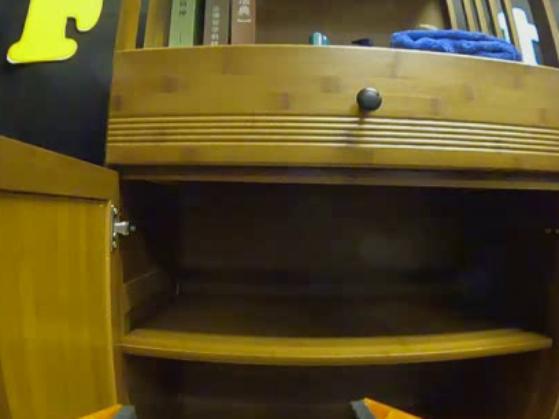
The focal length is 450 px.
Q1. At what distance from the camera does the folded blue cloth seen at (x=456, y=44) appear? [centimeters] Just the number.
A1. 52.1

Q2. Please report the distance between the lens and the point at (x=552, y=333). [centimeters] Just the number.
A2. 45.1

Q3. I want to know how far the wooden shoe cabinet seen at (x=343, y=112) is from the camera. [centimeters] Just the number.
A3. 44.4

Q4. Report the point-to-point distance between the folded blue cloth seen at (x=456, y=44) and the wooden shoe cabinet seen at (x=343, y=112). [centimeters] Just the number.
A4. 23.6

Q5. What is the depth value of the point at (x=139, y=301)? [centimeters] Just the number.
A5. 52.5

Q6. i need the depth for the point at (x=84, y=300)
[centimeters] Just the number.
A6. 35.6

Q7. i need the depth for the point at (x=287, y=175)
[centimeters] Just the number.
A7. 44.9

